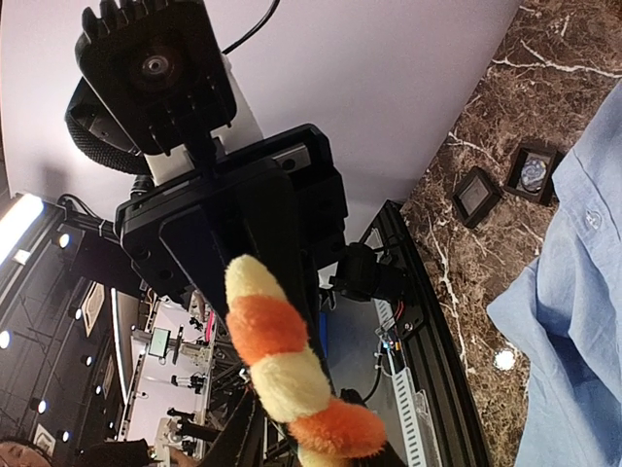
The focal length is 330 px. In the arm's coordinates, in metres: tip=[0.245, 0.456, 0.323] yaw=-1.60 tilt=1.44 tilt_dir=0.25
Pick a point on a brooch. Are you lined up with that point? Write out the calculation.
Brooch: pixel (533, 174)
Spot straight below the gripper: (612, 397)
Gap right in the image ≈ 0.051 m, ignoring height (the point only appears left of the landing spot because of the viewpoint)
Gap up in the image ≈ 0.267 m
Image right, in the arm's axes = (cos(yaw), sin(yaw)) = (cos(-1.60), sin(-1.60)) = (-0.029, -1.000)
Image up, in the arm's axes = (-sin(yaw), cos(yaw)) = (1.000, -0.029)
Move = gap right * image right + gap up * image up = 0.051 * (-0.029, -1.000) + 0.267 * (1.000, -0.029) = (0.266, -0.059) m
Target = tip + move = (0.245, 0.456) + (0.266, -0.059) = (0.511, 0.397) m
Distance to move = sqrt(0.266^2 + (-0.059)^2) = 0.272 m
Lined up (within 0.02 m)? 0.272 >= 0.02, so no
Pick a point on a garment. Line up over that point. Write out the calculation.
Garment: pixel (573, 282)
Spot straight below the gripper: (612, 397)
Gap right in the image ≈ 0.035 m, ignoring height (the point only appears left of the landing spot because of the viewpoint)
Gap up in the image ≈ 0.086 m
Image right, in the arm's axes = (cos(yaw), sin(yaw)) = (cos(-1.60), sin(-1.60)) = (-0.029, -1.000)
Image up, in the arm's axes = (-sin(yaw), cos(yaw)) = (1.000, -0.029)
Move = gap right * image right + gap up * image up = 0.035 * (-0.029, -1.000) + 0.086 * (1.000, -0.029) = (0.085, -0.037) m
Target = tip + move = (0.245, 0.456) + (0.085, -0.037) = (0.330, 0.419) m
Distance to move = sqrt(0.085^2 + (-0.037)^2) = 0.093 m
Already lined up (within 0.02 m)? 0.093 >= 0.02, so no
